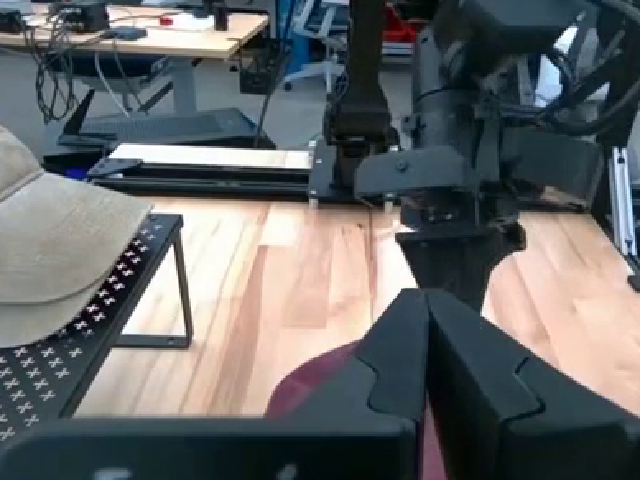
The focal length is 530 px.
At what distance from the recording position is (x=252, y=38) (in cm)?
225.7

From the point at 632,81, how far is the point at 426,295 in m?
0.711

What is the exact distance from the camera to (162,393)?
0.482m

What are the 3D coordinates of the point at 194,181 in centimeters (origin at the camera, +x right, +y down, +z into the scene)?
(-18.2, -8.7, 81.1)

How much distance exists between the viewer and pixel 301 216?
751mm

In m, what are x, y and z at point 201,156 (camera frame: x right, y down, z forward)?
(-0.193, -0.138, 0.904)

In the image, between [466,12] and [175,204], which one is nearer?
[466,12]

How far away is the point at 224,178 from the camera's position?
2.699ft

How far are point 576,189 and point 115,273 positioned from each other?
1.010 ft

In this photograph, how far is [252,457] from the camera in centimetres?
3.5

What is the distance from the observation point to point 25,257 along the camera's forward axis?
33.4 centimetres

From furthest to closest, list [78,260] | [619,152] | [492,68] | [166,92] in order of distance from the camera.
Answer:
[166,92]
[619,152]
[78,260]
[492,68]

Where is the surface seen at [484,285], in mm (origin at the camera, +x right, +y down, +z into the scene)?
(97, 27, 305)

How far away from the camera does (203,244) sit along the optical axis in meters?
0.687

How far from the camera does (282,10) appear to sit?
3745 mm

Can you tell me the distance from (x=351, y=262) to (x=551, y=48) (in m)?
0.424

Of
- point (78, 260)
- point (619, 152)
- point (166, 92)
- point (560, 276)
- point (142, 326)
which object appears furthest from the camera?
point (166, 92)

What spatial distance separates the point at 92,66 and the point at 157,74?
0.280 meters

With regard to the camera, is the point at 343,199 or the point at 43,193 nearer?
the point at 43,193

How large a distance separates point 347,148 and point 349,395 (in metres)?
0.699

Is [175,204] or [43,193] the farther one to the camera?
[175,204]

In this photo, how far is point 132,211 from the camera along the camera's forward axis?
1.209 ft

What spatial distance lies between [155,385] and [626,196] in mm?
633
